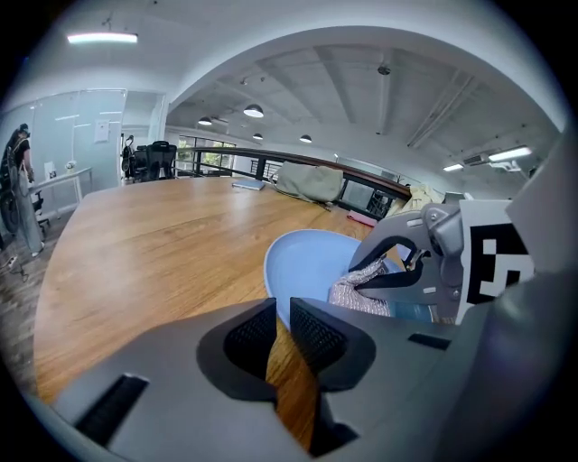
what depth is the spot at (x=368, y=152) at around 4.456 m
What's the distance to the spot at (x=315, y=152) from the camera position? around 5.309 m
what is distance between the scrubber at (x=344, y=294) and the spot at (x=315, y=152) around 6.354 m
